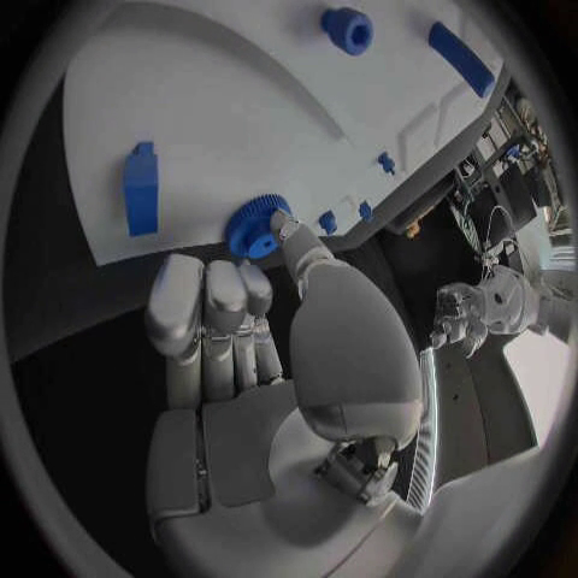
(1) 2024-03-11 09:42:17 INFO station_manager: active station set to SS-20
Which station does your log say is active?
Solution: SS-20
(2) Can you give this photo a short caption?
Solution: Robot hand reaching towards blue parts
(3) Need the closer of the point at (253, 224) and the point at (410, 257) to the camera. Reply in plain English.
Solution: Going with the point at (253, 224).
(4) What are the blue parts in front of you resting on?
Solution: The blue parts are resting on a white table surface.
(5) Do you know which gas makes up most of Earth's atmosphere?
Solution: Nitrogen
(6) Check whether the point at (169, 178) lies at a greater depth than the point at (375, 195).
Solution: no
(7) Determine whether the point at (402, 243) is positioned at a distance of less than 4500mm from the camera.
Solution: yes
(8) I'd like the distance from the camera to the point at (170, 245). Reply in plain English.
Solution: I'd say 102mm.
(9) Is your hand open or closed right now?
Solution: My hand is partly closed, with the fingers bent but not made into a fist.
